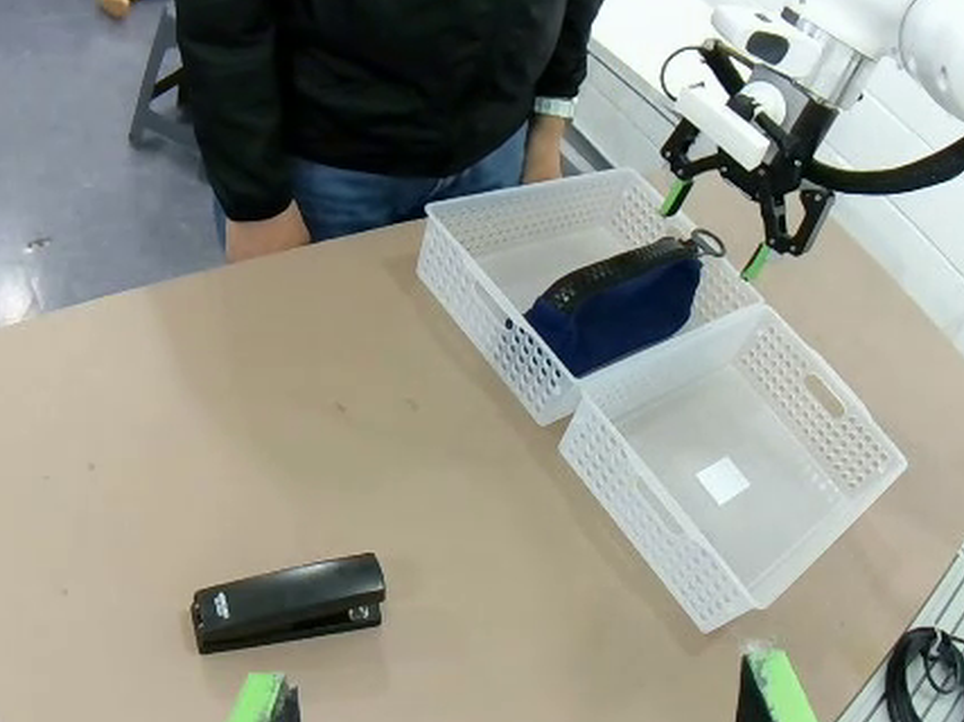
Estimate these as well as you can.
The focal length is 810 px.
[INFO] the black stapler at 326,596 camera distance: 470 millimeters
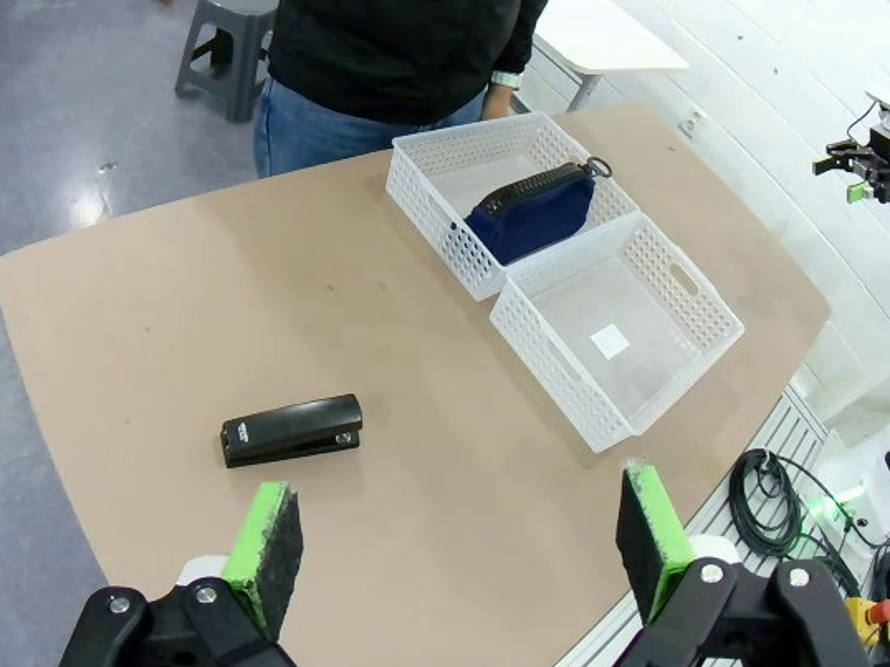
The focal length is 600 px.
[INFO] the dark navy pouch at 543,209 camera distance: 714 millimeters
